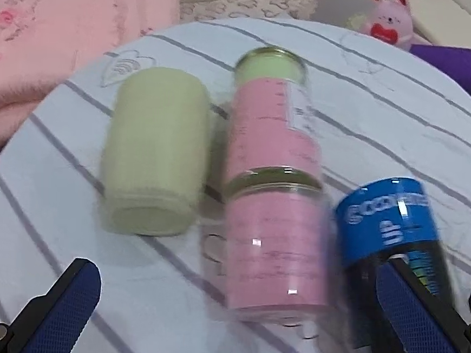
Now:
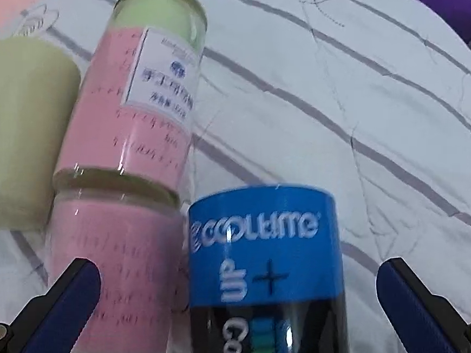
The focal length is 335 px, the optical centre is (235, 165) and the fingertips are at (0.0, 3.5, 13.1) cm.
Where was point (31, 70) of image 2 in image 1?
[182, 98]
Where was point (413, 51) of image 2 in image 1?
[442, 108]
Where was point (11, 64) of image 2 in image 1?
[168, 91]
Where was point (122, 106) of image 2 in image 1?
[290, 129]
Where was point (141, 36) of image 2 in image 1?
[285, 84]
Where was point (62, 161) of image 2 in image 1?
[236, 167]
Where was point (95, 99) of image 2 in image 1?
[264, 124]
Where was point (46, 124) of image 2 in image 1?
[199, 142]
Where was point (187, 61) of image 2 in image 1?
[310, 106]
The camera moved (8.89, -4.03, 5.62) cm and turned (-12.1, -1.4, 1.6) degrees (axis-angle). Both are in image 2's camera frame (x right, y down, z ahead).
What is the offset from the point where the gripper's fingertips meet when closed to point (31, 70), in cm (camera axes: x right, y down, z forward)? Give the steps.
Same point in image 1: (182, 98)
Lens distortion: too large to triangulate
Depth ≈ 16.5 cm
Right of the camera ≈ -12.1 cm
Down from the camera ≈ -5.6 cm
From the fingertips = (right, down, depth) − fingertips = (-12.1, -5.6, 16.5) − (0.0, 3.5, 13.1) = (-12.1, -9.1, 3.4) cm
Would closing now pinch that exact spot? no
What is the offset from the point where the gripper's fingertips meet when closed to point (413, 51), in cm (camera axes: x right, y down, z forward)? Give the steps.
Same point in image 1: (442, 108)
Lens distortion: too large to triangulate
Depth ≈ 23.0 cm
Right of the camera ≈ 14.2 cm
Down from the camera ≈ -9.2 cm
From the fingertips = (right, down, depth) − fingertips = (14.2, -9.2, 23.0) − (0.0, 3.5, 13.1) = (14.2, -12.7, 9.9) cm
Would closing now pinch that exact spot? no
